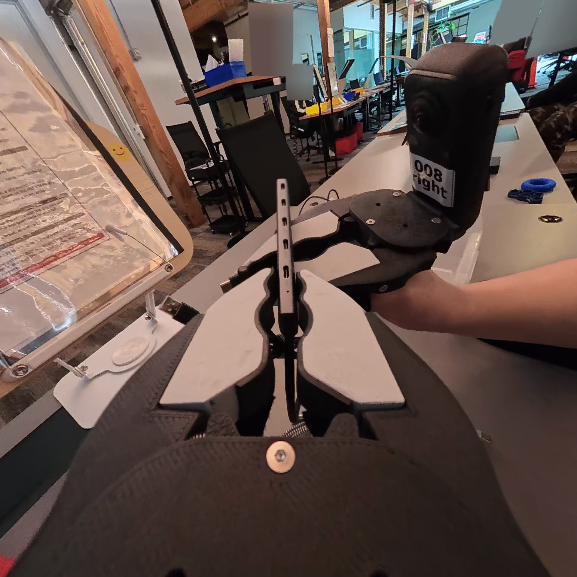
Not the pixel distance, the real one: how far is the point at (522, 399) from the point at (47, 171) in cm? Round it. Digits only.
Answer: 60
Compared to the point at (522, 399), how much farther from the lens is the point at (84, 264) in cm? Round it. Digits only.
Answer: 5
How far from the point at (515, 491) is the point at (169, 377) in cm? Round it. Digits only.
Answer: 30
Please tell me the depth of the point at (169, 377) as seen from the camera. I need it in cm. Round it. Digits only.
Answer: 7
What distance separates the point at (442, 376) from the camera in cm? Round it. Digits only.
Answer: 29
